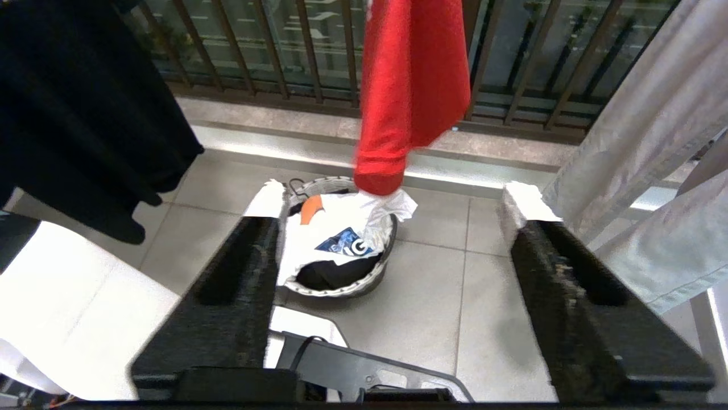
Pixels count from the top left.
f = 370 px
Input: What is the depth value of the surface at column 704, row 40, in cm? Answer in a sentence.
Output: From the viewpoint of this photo, the surface at column 704, row 40 is 45.5 centimetres away.
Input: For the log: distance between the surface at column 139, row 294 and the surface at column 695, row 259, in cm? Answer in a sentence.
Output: distance from the surface at column 139, row 294 to the surface at column 695, row 259 is roughly 62.2 centimetres
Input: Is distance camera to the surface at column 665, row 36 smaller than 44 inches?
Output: yes
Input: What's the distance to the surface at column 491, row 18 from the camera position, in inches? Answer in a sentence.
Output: Relative to the camera, the surface at column 491, row 18 sits at a depth of 35.6 inches.
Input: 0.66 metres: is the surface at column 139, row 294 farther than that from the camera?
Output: no
